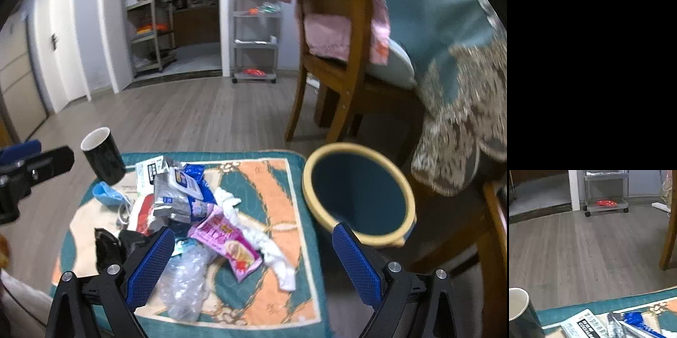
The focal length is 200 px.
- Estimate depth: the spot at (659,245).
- It's 42.5in away.
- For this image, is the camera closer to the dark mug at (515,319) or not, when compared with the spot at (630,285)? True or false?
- true
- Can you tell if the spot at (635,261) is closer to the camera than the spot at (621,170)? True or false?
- true
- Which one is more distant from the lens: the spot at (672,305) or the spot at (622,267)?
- The spot at (622,267) lies farther out.
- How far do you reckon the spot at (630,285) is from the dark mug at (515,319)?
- Straight line: 23.8in.
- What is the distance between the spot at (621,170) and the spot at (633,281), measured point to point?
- About 36.9in apart.
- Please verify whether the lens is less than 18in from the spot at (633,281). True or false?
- false
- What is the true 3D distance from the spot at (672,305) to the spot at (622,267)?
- They're about 20.7in apart.
